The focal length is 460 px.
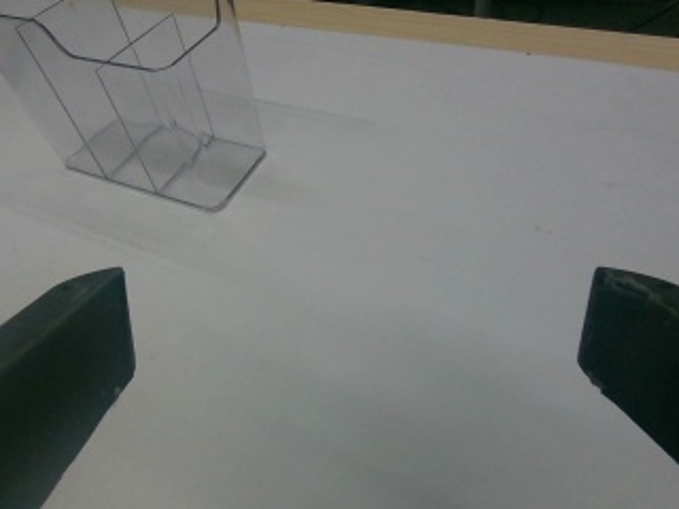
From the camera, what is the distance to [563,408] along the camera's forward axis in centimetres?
17.7

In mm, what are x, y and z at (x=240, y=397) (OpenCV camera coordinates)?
(-40, 58, 186)

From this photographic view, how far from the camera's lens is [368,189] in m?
0.258

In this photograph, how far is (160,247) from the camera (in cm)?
24.1

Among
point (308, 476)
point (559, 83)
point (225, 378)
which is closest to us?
point (308, 476)

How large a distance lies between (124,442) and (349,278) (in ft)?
0.386

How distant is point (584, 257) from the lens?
22.0cm

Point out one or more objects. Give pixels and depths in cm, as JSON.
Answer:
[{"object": "box", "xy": [126, 96], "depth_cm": 20.8}]

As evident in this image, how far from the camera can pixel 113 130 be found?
0.232 meters

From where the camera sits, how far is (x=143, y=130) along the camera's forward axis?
229 millimetres

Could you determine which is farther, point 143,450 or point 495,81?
point 495,81

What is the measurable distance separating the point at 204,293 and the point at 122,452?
0.252 ft

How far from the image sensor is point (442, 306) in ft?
0.683

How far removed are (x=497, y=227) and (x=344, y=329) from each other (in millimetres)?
94

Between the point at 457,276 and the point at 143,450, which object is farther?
the point at 457,276

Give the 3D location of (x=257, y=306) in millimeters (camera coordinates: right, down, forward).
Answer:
(-38, 24, 213)

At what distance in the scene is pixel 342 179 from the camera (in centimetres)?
26.5

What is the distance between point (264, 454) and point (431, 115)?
0.732 ft
